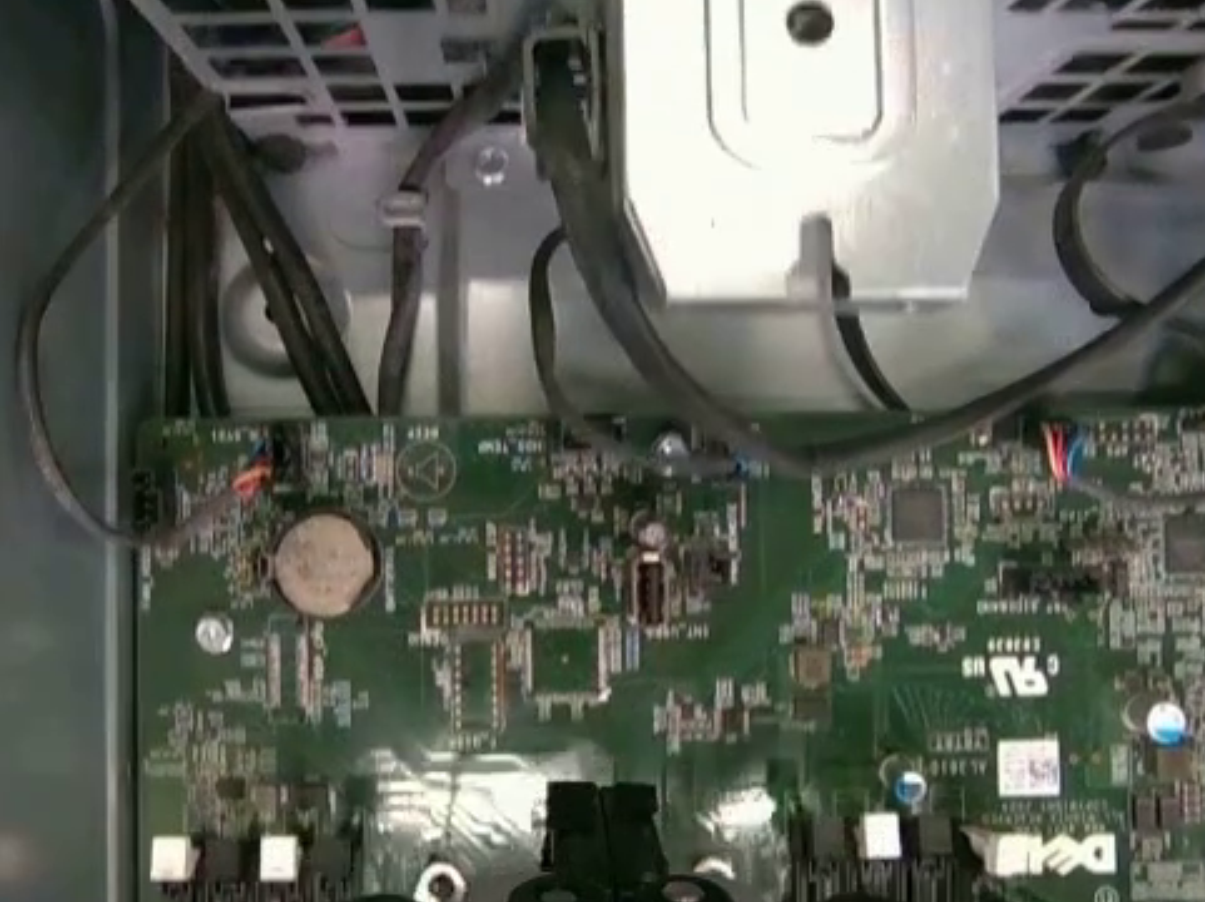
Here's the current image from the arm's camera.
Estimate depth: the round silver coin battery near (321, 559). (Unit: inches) about 7.8 inches
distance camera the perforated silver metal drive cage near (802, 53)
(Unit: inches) about 5.0 inches
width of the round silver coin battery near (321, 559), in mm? about 21 millimeters
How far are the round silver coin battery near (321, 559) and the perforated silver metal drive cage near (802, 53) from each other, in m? about 0.129 meters
